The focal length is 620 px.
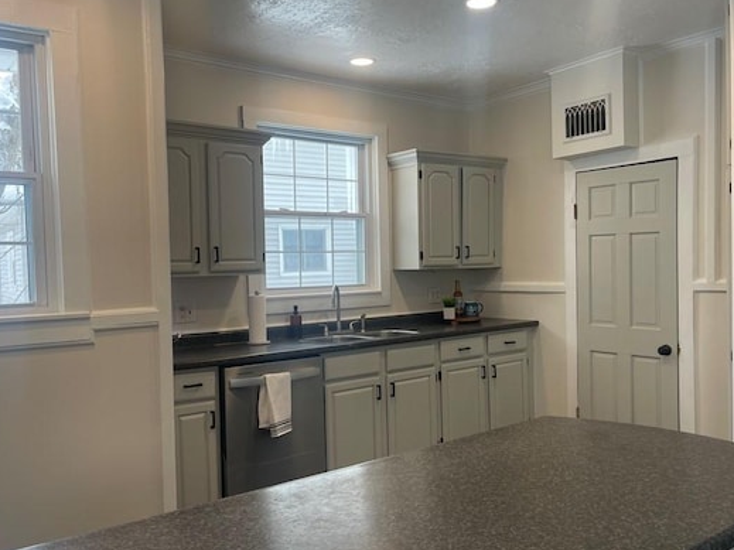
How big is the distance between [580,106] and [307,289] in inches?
85.7

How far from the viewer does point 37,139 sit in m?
2.46

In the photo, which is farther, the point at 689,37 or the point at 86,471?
the point at 689,37

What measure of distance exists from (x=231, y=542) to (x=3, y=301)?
1.85 m

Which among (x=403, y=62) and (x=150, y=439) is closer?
(x=150, y=439)

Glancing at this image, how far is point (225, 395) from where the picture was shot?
10.1 ft

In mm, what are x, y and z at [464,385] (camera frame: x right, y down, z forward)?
(653, 738, 4122)

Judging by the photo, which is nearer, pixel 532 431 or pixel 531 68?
pixel 532 431

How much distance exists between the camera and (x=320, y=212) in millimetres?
4309

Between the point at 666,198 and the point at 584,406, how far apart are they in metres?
1.51

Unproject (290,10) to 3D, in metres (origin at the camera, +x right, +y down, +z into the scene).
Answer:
(-0.38, -1.31, 3.10)

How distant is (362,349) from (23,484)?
1829mm

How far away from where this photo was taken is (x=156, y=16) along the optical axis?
2.68 metres

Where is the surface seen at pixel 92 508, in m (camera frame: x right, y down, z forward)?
(-1.11, 0.94, 2.50)

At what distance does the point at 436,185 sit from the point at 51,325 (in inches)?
111

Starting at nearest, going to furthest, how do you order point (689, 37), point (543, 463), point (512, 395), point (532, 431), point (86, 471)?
point (543, 463)
point (532, 431)
point (86, 471)
point (689, 37)
point (512, 395)

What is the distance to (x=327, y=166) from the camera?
4.41 m

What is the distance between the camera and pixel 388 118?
4612 millimetres

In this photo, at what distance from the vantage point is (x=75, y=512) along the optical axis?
2.46 m

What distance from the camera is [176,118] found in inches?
143

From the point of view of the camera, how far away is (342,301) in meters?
4.33

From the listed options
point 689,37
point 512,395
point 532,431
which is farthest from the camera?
point 512,395

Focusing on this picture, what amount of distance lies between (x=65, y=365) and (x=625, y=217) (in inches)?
131
